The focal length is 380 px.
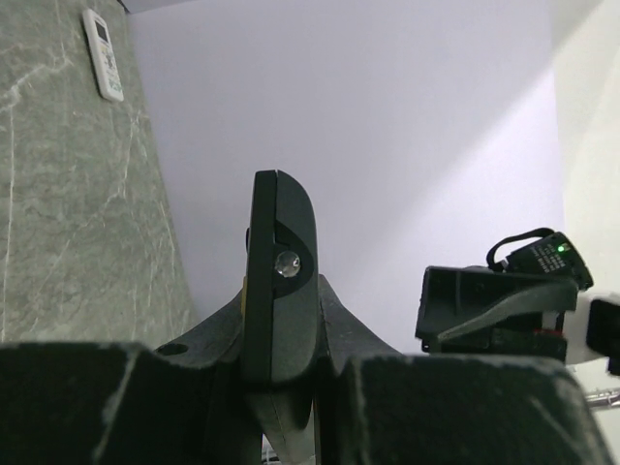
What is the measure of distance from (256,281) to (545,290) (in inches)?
9.92

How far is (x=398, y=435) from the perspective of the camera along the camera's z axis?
30mm

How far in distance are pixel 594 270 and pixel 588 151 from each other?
287mm

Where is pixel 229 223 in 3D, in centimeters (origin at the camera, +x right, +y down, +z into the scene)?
(-17.4, -2.5, 83.0)

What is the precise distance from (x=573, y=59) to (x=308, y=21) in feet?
1.987

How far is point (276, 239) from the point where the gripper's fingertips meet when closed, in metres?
0.079

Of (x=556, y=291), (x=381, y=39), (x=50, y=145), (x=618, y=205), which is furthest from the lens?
(x=618, y=205)

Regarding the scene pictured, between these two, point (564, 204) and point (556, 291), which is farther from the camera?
point (564, 204)

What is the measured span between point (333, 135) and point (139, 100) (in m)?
0.397

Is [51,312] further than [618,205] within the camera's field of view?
No

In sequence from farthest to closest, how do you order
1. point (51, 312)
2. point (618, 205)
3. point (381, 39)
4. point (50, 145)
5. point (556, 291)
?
point (618, 205), point (381, 39), point (50, 145), point (51, 312), point (556, 291)

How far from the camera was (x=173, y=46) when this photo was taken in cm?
79.6

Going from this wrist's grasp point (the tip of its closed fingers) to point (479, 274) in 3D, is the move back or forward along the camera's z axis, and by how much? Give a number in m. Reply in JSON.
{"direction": "forward", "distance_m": 0.123}

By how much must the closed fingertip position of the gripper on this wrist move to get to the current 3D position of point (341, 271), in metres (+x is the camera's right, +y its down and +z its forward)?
(0.079, 0.064, 0.697)

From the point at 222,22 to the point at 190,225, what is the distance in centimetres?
43.5

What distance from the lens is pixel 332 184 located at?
2.715ft

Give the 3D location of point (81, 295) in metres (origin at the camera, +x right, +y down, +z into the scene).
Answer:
(-0.271, 0.073, 0.449)

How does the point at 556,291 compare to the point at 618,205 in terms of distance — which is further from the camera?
the point at 618,205

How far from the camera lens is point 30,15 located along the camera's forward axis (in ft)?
1.507

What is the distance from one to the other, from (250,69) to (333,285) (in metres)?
0.500

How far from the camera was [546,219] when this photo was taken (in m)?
0.852

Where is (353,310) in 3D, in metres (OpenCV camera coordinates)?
(0.100, 0.170, 0.856)

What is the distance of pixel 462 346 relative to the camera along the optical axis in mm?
289

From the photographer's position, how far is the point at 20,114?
407 mm

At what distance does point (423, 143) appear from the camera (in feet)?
2.705

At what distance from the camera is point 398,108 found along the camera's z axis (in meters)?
0.816

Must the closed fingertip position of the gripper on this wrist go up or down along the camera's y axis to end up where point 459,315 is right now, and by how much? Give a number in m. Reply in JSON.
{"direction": "down", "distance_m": 0.033}
